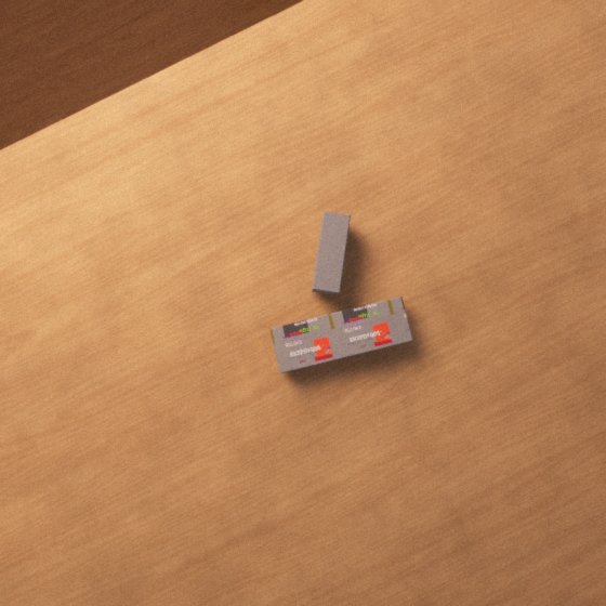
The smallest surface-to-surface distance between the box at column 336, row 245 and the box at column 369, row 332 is 0.6 in.
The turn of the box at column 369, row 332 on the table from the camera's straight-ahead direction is 72°.
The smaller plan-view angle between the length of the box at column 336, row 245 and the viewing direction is 4°.
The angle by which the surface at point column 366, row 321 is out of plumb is 90°.
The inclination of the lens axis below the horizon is 88°.
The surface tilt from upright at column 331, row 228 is 90°.
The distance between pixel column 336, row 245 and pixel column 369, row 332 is 3.3 in.
